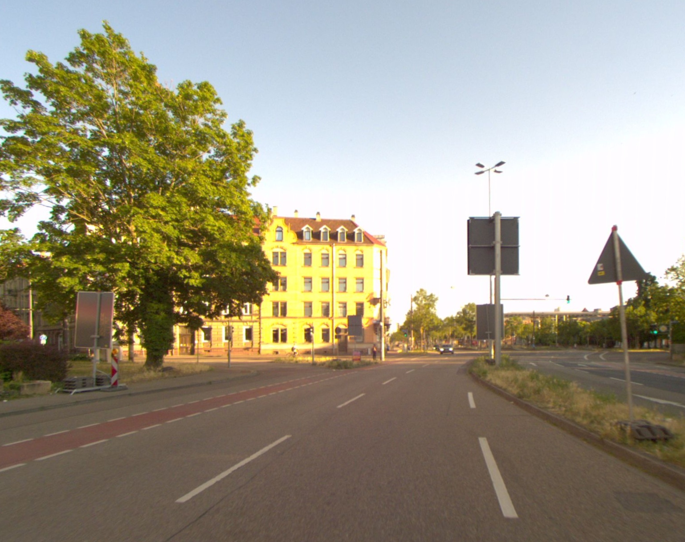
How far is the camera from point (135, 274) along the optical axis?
1908 cm

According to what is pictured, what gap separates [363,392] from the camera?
43.8 feet

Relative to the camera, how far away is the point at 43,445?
290 inches

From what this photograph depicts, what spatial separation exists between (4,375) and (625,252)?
1828 centimetres

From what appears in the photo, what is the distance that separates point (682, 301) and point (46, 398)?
45.2 m

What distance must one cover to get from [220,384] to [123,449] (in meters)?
12.3

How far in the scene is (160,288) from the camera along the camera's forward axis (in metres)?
22.0

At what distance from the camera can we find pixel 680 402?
952 cm

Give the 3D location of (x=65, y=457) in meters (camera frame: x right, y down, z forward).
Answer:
(-4.46, 3.02, 6.55)

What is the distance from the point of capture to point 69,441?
770 cm

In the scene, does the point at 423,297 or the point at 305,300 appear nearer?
the point at 305,300

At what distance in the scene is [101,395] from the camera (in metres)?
14.2

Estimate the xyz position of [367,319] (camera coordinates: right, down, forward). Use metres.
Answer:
(3.64, 6.73, 55.17)

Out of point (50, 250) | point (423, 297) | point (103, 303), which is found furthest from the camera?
point (423, 297)

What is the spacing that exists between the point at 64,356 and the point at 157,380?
3.91 metres

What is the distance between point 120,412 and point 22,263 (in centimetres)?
1297

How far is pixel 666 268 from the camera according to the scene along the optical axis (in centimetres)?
3525

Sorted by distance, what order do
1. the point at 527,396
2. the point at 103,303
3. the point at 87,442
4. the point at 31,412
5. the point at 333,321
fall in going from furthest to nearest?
the point at 333,321 → the point at 103,303 → the point at 31,412 → the point at 527,396 → the point at 87,442

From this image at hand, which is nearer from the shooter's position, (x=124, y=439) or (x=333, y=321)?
(x=124, y=439)

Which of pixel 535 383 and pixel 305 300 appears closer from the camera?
pixel 535 383

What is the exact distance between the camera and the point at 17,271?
76.8 feet

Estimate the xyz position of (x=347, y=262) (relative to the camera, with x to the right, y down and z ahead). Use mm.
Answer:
(977, -861, 57206)

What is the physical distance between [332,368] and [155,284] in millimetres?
11887
